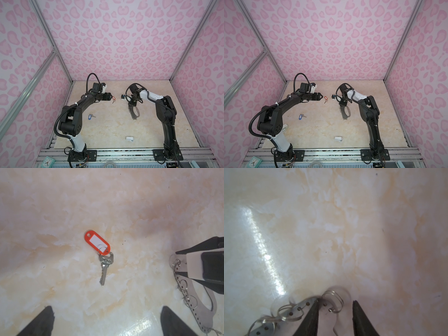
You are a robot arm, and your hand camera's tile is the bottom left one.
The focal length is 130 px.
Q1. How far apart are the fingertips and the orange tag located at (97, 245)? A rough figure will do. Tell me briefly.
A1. From the end effector fingertips to the orange tag located at (97, 245) it is 0.13m.

